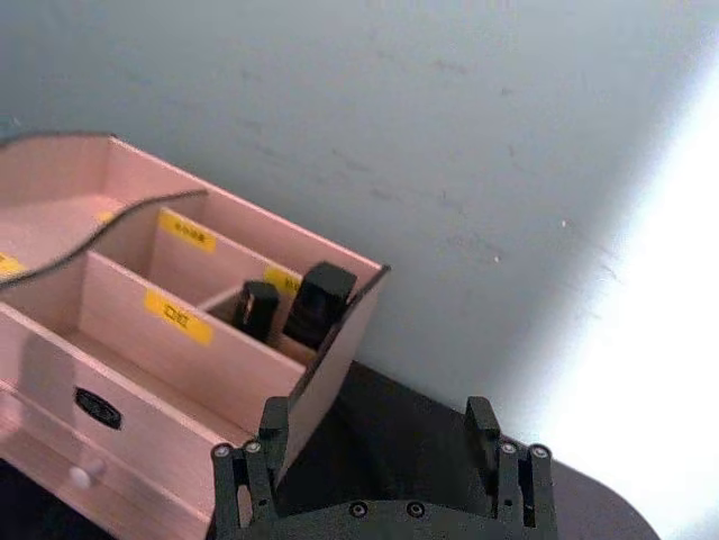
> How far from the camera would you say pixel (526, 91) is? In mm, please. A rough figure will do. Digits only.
353
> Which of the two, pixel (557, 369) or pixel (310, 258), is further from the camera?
pixel (557, 369)
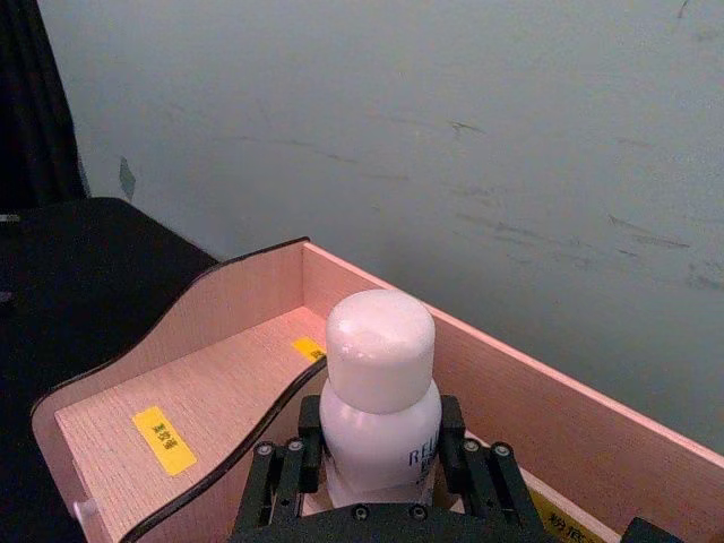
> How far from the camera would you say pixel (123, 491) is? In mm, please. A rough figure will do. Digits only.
202
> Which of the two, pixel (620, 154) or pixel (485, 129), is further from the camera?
pixel (485, 129)
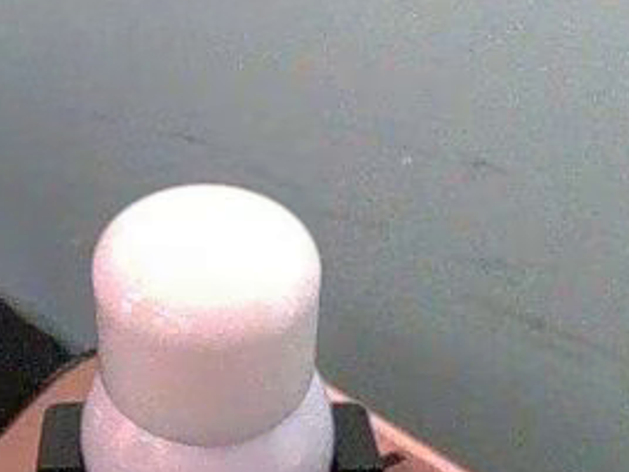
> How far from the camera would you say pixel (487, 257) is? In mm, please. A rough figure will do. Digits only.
422
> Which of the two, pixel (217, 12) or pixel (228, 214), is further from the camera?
pixel (217, 12)
